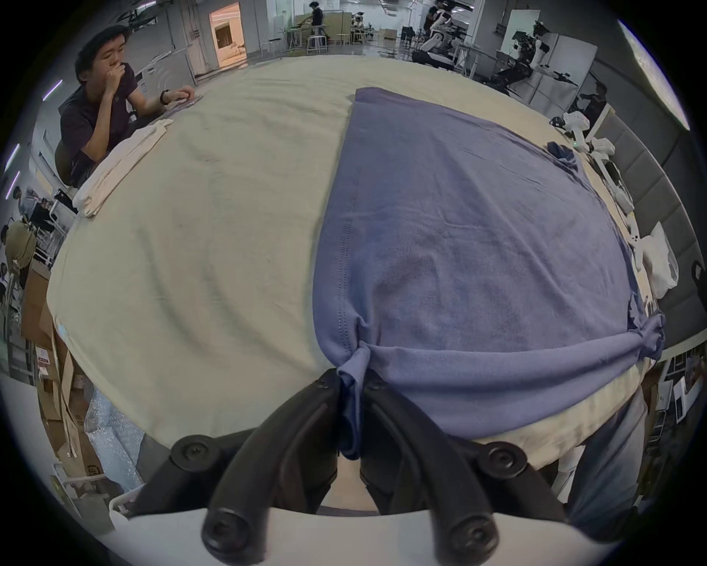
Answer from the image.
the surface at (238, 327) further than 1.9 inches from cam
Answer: Yep
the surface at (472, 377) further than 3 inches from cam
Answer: Yep
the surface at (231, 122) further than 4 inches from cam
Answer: Yep
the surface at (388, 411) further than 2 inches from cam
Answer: Yep
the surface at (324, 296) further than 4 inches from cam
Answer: Yep
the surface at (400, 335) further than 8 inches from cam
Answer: Nope
